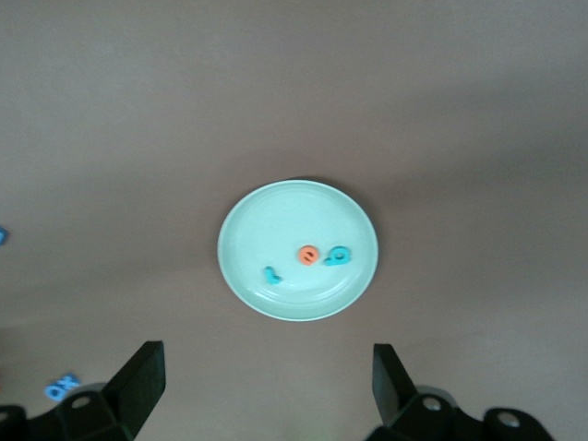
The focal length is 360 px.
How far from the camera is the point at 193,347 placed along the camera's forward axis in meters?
0.543

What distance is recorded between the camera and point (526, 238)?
0.450 meters

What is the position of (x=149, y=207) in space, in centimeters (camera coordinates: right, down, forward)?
(-18.5, -1.7, 45.6)

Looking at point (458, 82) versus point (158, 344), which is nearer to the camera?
point (158, 344)

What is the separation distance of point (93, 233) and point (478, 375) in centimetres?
59.5

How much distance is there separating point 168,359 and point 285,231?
0.293m

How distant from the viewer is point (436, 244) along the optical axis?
1.502 feet

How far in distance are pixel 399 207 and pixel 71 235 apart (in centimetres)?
43.1

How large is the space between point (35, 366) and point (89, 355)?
97mm

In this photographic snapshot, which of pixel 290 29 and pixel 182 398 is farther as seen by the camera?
pixel 182 398

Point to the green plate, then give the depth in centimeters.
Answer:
(275, 216), 44.7 centimeters

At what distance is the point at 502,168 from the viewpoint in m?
0.417

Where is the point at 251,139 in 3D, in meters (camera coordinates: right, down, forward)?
(-0.049, -0.094, 0.417)

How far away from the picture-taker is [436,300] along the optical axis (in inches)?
19.32

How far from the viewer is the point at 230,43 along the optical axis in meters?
0.379

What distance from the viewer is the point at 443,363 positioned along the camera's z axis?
53.4cm

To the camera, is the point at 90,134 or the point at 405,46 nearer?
the point at 405,46

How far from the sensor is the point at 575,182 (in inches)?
16.52
